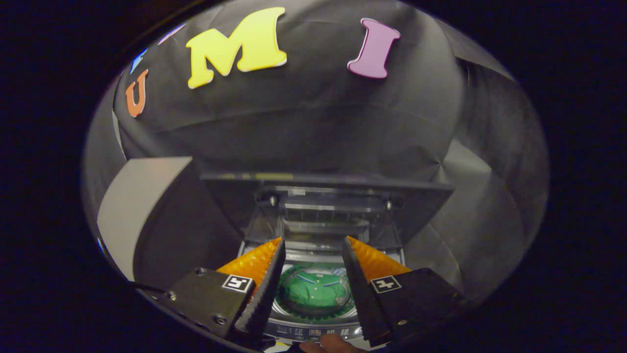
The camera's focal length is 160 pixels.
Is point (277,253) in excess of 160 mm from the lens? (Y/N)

N

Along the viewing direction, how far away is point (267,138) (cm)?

51.2 cm

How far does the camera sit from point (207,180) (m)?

0.161 m

